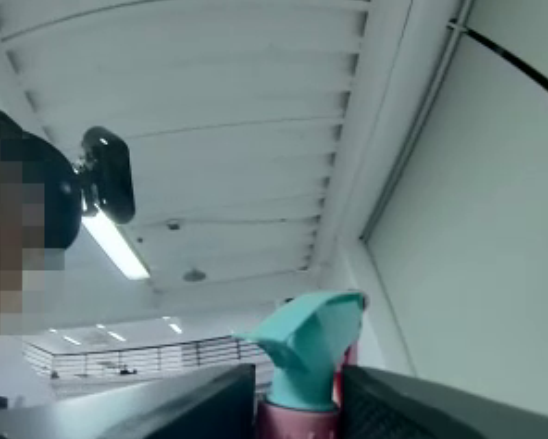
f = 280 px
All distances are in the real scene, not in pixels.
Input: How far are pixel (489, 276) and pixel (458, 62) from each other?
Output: 3 feet
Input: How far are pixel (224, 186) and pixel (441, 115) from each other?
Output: 5 feet
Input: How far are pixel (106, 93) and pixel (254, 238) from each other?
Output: 6 feet
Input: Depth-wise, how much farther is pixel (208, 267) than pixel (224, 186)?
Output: 3 feet
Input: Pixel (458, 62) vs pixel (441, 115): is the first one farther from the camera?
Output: no
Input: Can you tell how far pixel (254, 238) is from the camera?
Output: 9 feet
